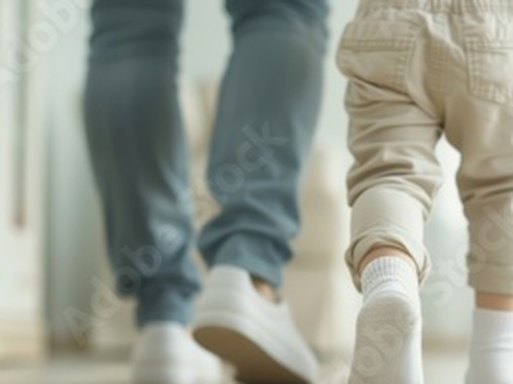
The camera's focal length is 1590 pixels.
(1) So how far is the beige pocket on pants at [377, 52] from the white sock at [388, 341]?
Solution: Best guess: 0.30 m.
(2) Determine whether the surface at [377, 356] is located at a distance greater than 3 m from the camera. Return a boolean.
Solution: False
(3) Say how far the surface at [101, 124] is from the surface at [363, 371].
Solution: It comes to 0.65 m.
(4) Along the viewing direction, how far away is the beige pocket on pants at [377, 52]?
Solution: It's 1.46 m away.
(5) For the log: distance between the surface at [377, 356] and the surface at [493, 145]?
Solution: roughly 0.28 m
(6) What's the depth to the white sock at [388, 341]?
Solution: That's 1.30 m.
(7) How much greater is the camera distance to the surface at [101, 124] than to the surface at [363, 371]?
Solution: by 0.50 m
